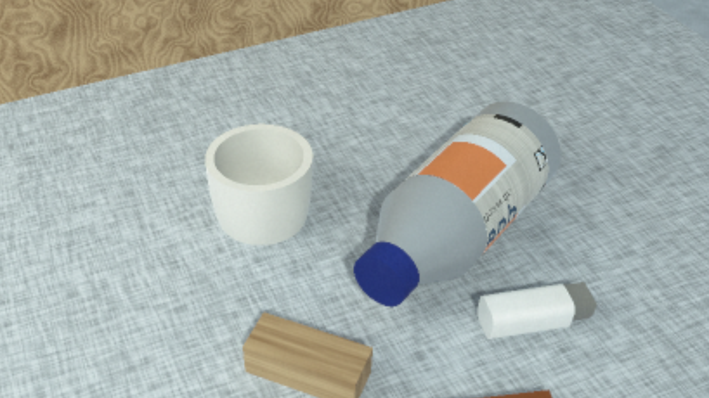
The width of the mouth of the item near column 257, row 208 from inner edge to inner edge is 1.9 in.
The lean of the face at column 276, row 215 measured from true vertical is 3°.
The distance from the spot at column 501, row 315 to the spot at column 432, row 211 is 2.4 in.
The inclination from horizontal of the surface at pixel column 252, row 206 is 89°.
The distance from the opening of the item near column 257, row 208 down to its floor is 1.4 in.
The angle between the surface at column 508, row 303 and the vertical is 90°.
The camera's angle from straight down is 49°.
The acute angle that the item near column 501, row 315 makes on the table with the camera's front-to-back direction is 75°.
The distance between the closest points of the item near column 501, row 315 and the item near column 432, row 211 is 0.6 in.
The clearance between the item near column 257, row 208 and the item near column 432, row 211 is 1.7 in.
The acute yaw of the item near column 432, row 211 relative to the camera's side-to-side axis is 54°.
